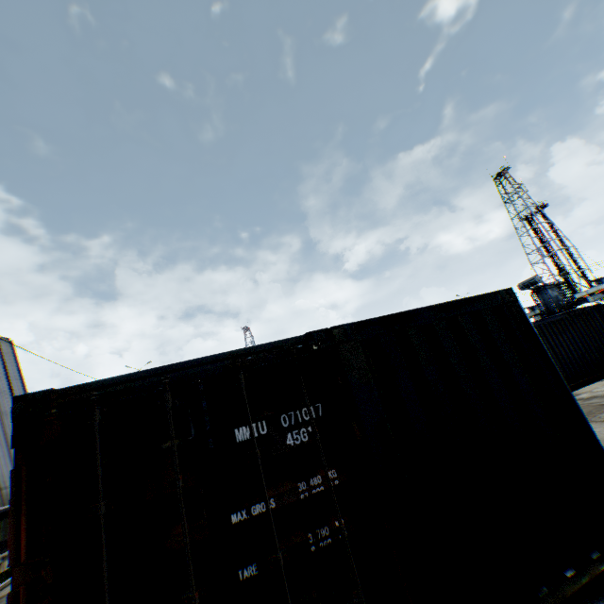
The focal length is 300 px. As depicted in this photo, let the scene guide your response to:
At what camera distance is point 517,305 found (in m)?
3.82

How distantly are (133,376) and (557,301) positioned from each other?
34.0m

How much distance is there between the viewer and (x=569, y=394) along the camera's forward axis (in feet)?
11.4

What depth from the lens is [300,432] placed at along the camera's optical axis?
269 cm

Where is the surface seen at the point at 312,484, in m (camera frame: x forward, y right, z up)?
(2.55, 0.09, -1.54)

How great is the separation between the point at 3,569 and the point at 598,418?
2016 cm

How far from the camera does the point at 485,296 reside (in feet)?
12.4

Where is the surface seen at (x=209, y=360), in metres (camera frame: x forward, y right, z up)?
(2.76, -0.84, -0.54)

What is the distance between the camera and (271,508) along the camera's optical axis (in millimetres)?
2416

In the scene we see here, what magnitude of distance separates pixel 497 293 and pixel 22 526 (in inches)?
196

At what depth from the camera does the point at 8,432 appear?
15.1 m

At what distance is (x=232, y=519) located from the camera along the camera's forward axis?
7.64ft

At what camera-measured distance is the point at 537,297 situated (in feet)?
88.8

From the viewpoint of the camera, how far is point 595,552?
2848mm

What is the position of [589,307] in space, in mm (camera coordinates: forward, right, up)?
(14180, 13493, -244)

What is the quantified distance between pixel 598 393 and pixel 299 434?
13.0 m
